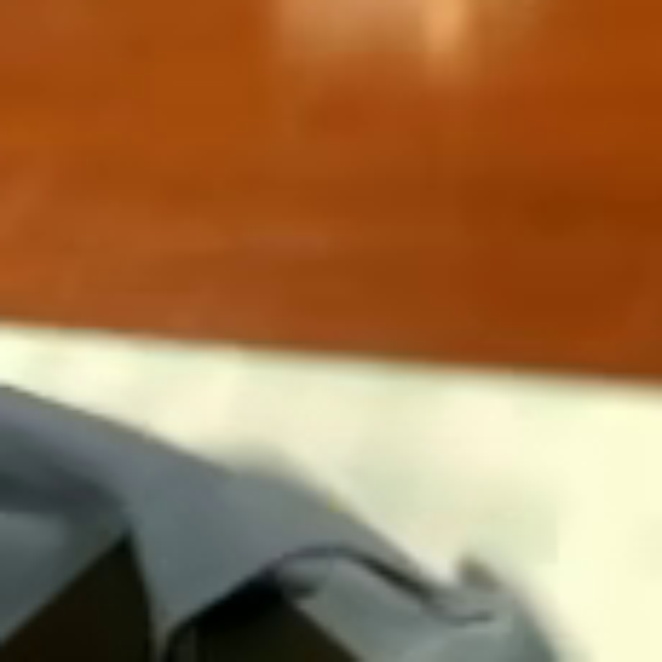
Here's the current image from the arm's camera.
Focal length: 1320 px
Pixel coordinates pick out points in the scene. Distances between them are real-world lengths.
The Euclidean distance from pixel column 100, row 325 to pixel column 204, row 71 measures 19.7 centimetres.
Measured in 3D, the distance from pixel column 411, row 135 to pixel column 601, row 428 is 21.9 centimetres.
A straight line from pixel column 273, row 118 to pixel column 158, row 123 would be 8.1 centimetres long.
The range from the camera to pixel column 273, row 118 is 83.8 centimetres.
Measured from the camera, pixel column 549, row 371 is 70.3 centimetres away.
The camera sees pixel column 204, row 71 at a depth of 87.5 centimetres.
